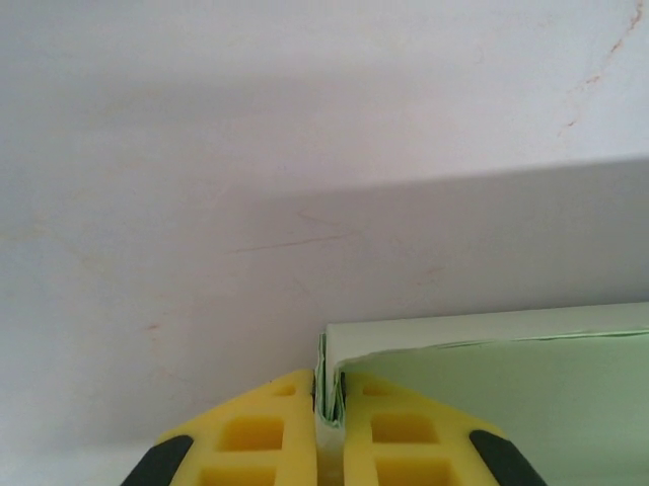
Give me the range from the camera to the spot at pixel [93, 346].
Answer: 0.097m.
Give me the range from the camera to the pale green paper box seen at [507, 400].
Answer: 0.104m.
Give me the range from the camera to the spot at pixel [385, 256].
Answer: 0.100m.
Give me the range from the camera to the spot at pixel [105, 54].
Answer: 0.091m.
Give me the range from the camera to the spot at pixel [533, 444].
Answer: 0.108m.
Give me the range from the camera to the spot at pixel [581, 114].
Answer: 0.100m.
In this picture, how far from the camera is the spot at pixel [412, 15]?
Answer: 0.095m.
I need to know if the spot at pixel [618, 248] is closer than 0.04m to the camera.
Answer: No.
